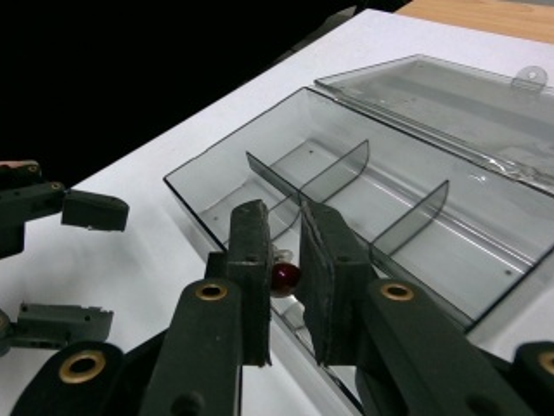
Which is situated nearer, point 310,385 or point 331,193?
point 310,385

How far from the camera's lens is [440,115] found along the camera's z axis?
24.0 centimetres

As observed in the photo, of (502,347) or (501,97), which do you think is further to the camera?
(501,97)

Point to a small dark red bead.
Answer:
[284,278]

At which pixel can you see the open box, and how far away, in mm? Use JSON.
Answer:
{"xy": [490, 260], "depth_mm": 199}

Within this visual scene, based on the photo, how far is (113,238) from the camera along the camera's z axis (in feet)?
0.917

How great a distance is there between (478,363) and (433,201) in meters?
0.169

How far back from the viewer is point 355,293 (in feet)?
0.248

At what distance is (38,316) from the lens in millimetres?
160

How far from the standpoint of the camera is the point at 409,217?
0.663ft

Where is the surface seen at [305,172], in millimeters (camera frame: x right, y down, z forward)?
(20, -26, 276)

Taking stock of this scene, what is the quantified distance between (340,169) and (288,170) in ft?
0.164

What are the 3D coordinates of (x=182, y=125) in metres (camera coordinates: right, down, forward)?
(-0.093, -0.081, 0.364)

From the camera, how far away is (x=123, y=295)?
0.241 meters

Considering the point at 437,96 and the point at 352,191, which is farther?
the point at 437,96

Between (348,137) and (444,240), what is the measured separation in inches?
3.72

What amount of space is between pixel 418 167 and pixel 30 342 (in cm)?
22.3

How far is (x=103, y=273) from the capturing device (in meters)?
0.259

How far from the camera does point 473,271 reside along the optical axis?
0.649 feet
